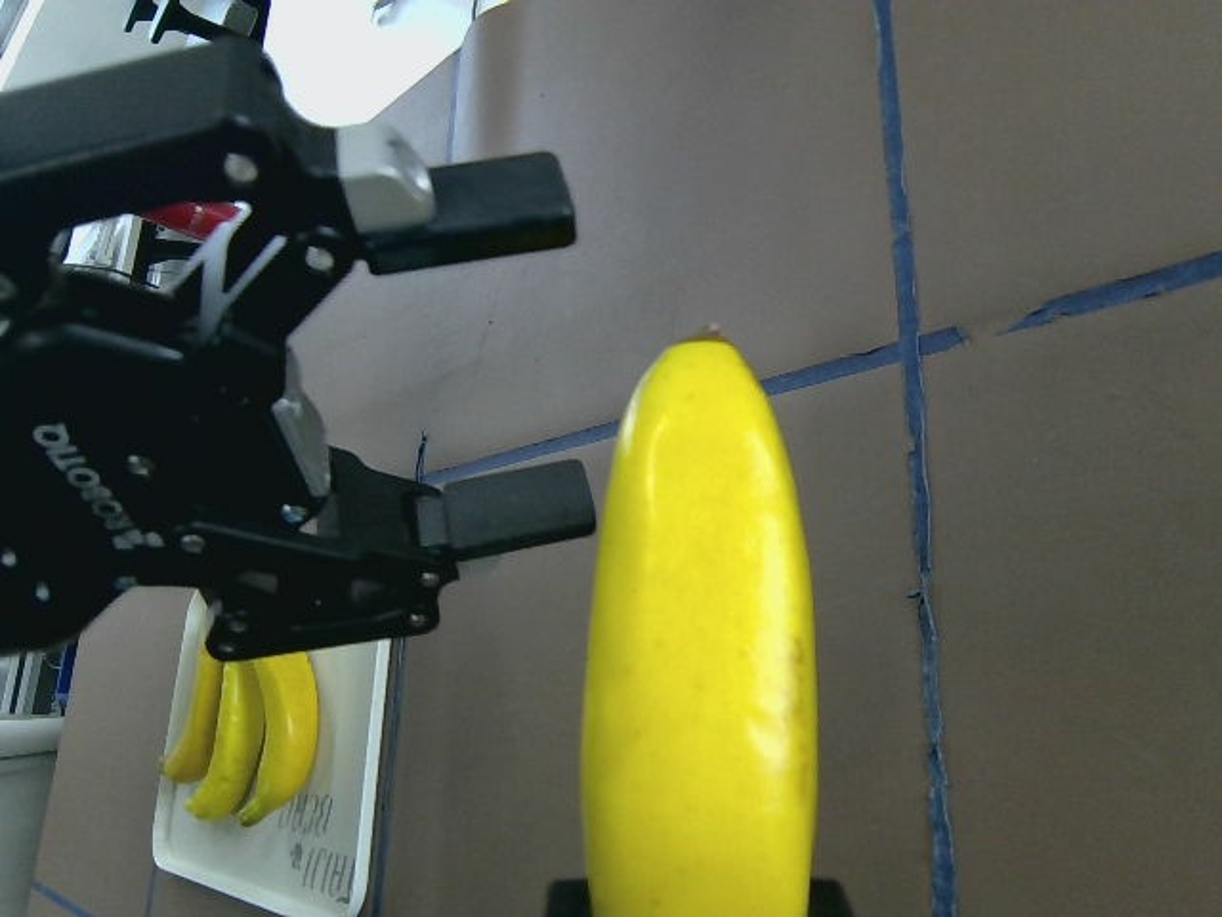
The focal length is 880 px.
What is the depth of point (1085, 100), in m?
0.372
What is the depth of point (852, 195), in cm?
44.7
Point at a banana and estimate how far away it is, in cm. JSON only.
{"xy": [697, 717], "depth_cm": 11.8}
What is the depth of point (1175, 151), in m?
0.341
